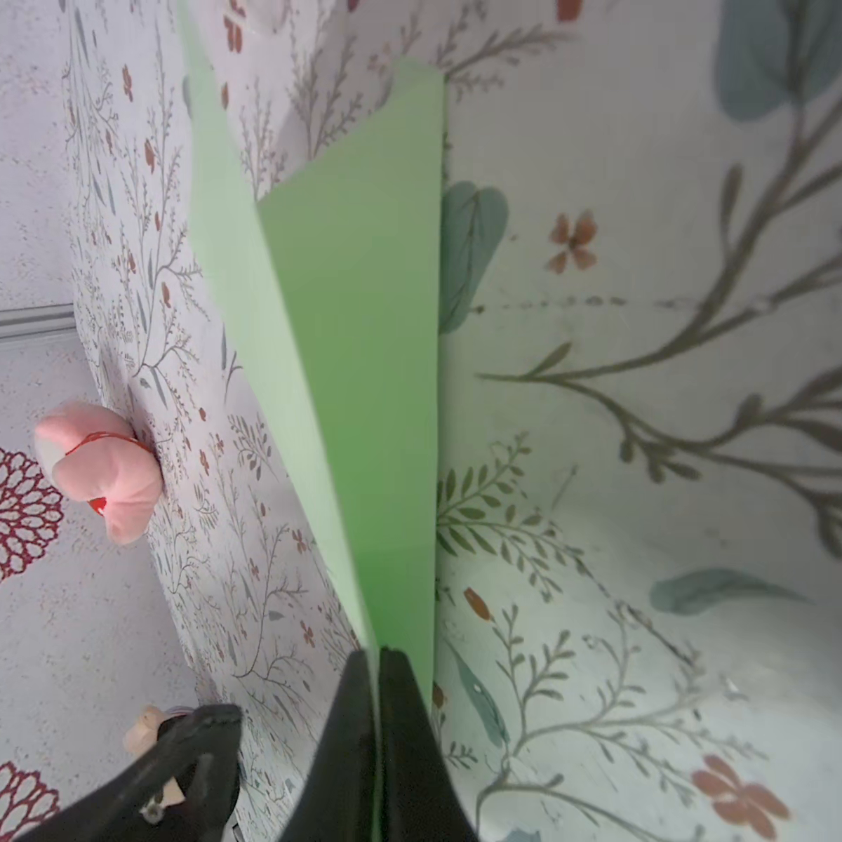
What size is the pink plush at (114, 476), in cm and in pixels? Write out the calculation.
True span ~ 12.5 cm
Endpoints: (50, 414), (152, 512)
Span in the image = sqrt((152 - 50)**2 + (512 - 414)**2) = 141 px
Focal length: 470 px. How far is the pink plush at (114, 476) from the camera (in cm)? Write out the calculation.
Depth = focal length * true span / span in the image = 470 * 12.5 / 141 = 41.7 cm
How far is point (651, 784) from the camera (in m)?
0.103
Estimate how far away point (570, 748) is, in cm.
11.9
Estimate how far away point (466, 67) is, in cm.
9.6
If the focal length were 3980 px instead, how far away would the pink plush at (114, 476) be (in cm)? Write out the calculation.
Depth = focal length * true span / span in the image = 3980 * 12.5 / 141 = 352.8 cm
